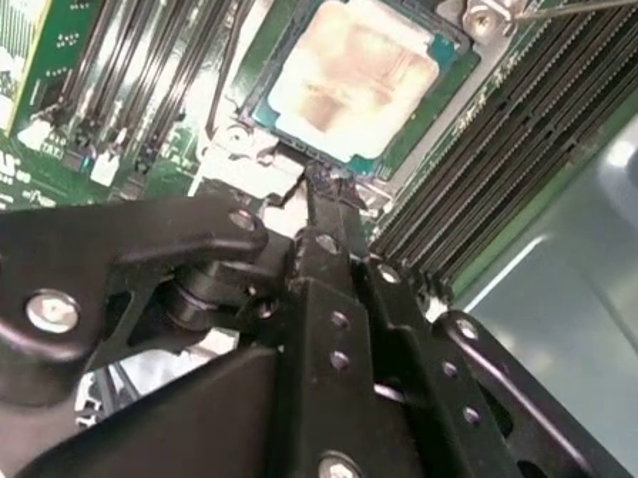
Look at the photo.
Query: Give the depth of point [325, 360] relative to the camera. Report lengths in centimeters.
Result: 8.1 centimeters, roughly.
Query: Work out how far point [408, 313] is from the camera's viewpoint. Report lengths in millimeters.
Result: Close to 118 millimeters.
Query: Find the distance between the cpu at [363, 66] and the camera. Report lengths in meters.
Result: I'd say 0.174 meters.
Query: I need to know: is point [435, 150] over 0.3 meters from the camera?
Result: no
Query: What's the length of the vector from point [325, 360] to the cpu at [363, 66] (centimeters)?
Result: Close to 11.7 centimeters.
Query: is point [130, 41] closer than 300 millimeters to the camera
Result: yes
